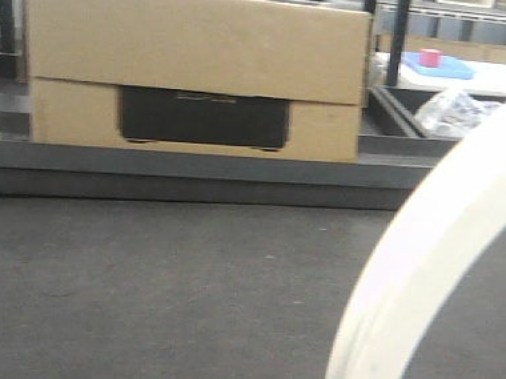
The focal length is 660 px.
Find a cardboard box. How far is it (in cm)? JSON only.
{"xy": [136, 67], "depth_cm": 93.2}
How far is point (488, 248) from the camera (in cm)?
94.8
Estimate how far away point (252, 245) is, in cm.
87.3
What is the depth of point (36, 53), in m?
0.907
